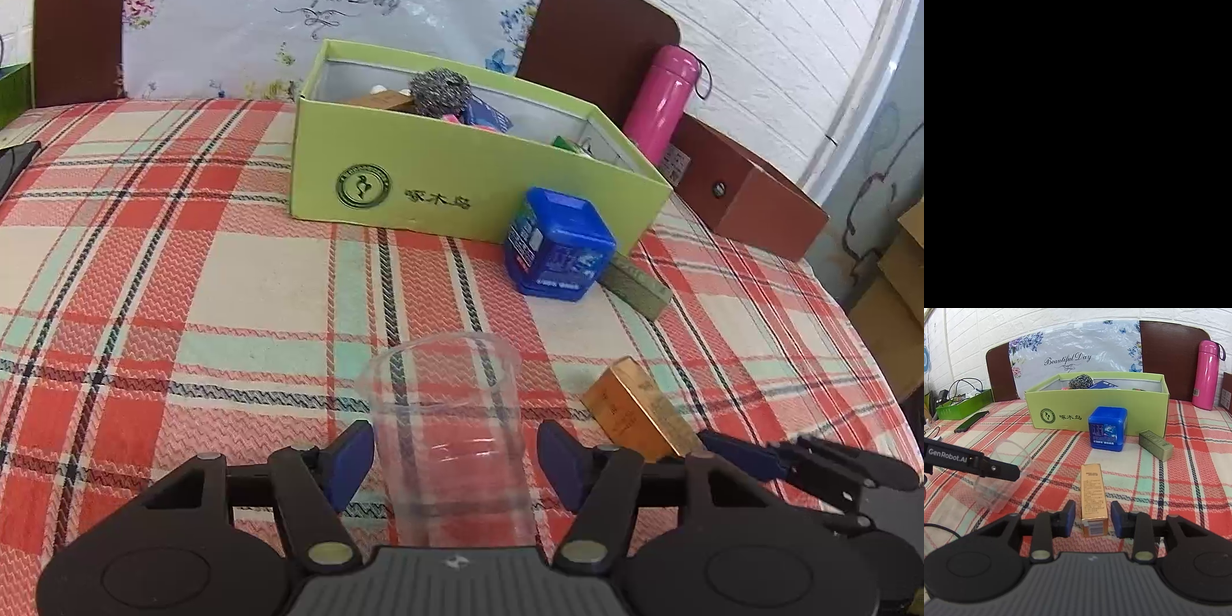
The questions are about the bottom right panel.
the blue cube box at column 1108, row 429 aperture needed (metres): 0.06
estimated width of the gold box at column 1093, row 492 (metres): 0.02
closer to viewer the gold box at column 1093, row 492 vs the pink bottle at column 1208, row 374: gold box
